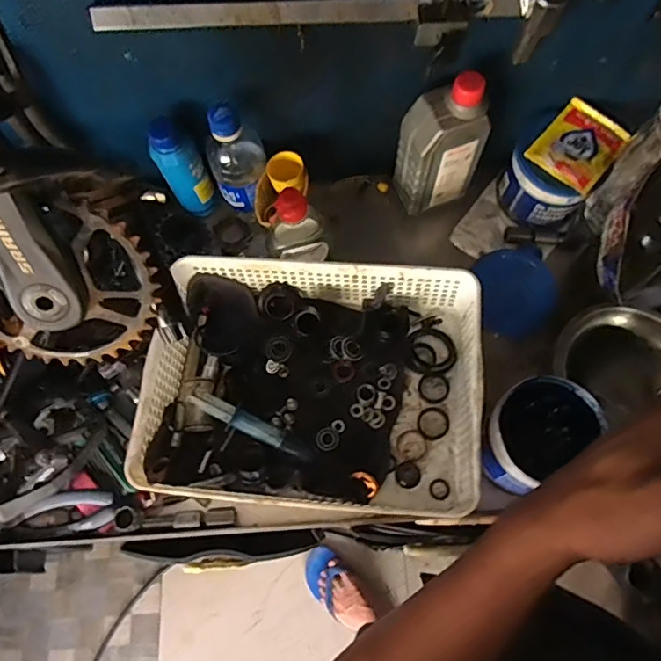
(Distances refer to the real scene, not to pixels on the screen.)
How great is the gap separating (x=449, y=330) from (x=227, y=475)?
0.965 feet

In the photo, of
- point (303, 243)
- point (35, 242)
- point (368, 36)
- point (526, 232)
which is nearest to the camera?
point (35, 242)

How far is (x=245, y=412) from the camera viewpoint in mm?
556

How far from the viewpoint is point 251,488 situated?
21.96 inches

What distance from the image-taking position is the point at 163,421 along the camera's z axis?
56.1 centimetres

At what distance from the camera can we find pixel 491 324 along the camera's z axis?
58.8 centimetres

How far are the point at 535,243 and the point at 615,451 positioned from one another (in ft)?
1.38

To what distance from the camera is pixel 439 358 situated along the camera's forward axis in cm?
60.4

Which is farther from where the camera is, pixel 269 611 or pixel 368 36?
pixel 269 611

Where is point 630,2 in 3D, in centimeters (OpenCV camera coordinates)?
(27.8, -30.4, 49.8)

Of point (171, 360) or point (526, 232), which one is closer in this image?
point (171, 360)

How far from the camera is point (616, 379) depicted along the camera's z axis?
0.60 m

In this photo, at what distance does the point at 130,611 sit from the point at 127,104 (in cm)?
120.7

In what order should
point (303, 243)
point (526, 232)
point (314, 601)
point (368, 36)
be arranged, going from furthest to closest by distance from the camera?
point (314, 601) > point (526, 232) > point (303, 243) > point (368, 36)

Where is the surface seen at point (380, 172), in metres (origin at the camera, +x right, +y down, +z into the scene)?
(0.061, -0.192, 0.656)

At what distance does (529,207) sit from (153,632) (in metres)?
1.28

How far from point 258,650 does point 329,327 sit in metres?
1.03

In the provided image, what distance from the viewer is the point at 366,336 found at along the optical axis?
612 mm

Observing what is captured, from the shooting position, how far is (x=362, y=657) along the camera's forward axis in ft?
1.01

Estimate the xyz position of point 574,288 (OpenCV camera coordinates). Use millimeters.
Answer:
(301, -52, 664)

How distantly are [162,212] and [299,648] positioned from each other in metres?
1.09

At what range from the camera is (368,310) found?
2.047 feet

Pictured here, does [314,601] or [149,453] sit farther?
[314,601]
